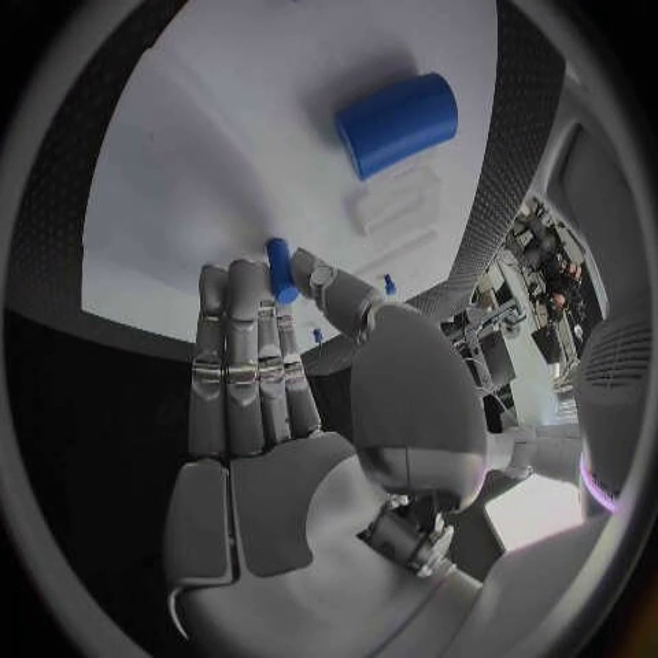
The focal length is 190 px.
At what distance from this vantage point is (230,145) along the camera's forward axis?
73 millimetres

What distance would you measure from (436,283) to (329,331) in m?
0.214

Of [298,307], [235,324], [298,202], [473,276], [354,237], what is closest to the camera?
[235,324]

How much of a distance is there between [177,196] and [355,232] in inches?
5.52

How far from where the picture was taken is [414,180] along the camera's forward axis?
4.65 inches

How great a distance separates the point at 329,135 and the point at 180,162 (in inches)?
3.39

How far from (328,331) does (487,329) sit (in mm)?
1316

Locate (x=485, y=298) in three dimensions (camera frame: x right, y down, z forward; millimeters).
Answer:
(1182, -172, 1028)

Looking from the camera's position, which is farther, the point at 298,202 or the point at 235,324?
the point at 298,202

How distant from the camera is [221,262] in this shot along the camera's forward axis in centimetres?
13.7

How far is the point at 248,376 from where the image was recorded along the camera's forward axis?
0.272ft

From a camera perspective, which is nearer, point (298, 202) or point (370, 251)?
point (298, 202)

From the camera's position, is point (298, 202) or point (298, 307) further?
point (298, 307)

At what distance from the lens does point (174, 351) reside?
0.755 ft

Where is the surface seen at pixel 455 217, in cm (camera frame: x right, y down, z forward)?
(14.9, -10.0, 16.2)

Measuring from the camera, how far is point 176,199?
81 mm

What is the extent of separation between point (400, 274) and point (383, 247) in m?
0.074

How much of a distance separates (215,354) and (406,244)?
19.6 cm

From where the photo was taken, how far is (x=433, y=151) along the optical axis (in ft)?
0.320

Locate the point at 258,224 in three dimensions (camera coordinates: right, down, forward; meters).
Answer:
(-0.048, -0.061, 0.122)

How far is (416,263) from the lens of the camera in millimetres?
222

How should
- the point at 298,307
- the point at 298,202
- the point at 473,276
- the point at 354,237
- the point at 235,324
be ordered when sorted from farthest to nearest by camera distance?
the point at 473,276
the point at 298,307
the point at 354,237
the point at 298,202
the point at 235,324

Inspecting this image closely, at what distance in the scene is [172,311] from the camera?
0.160 m
